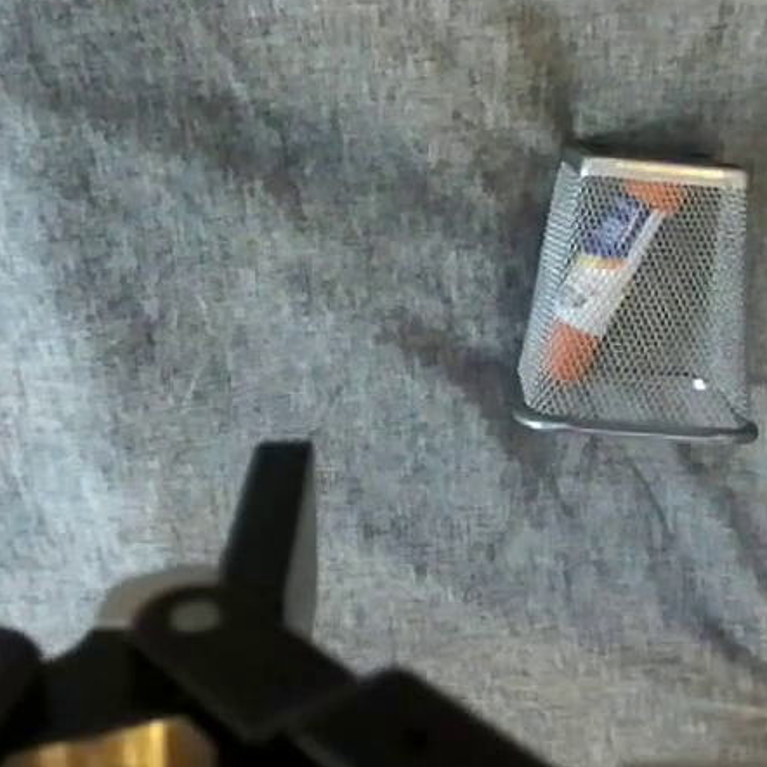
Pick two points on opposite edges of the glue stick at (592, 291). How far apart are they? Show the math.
Actual size ≈ 9.7 cm
Edges: (549, 370), (653, 182)
Size in the image = √((653 − 549)² + (370 − 182)²) = 215 px
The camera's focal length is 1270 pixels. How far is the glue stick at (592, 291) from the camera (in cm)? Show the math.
Distance from the camera = focal length × actual size ÷ size in the image = 1270 × 9.7 ÷ 215 = 57.3 cm
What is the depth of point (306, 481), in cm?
14.4
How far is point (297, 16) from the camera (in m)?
0.509
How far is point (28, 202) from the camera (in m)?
0.541
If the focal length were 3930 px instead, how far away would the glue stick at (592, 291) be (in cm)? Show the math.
Distance from the camera = focal length × actual size ÷ size in the image = 3930 × 9.7 ÷ 215 = 177.3 cm
